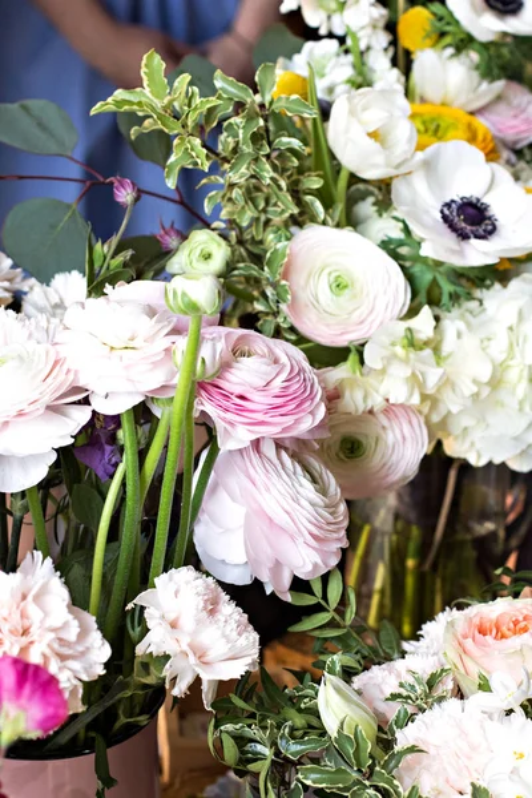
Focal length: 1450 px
Which is nearer to us in this shot, the yellow ranunculus @ (451,128) or the green stem @ (176,446)?

The green stem

From the green stem @ (176,446), how far is the yellow ranunculus @ (451,128) (cm)?

Around 41.2 centimeters

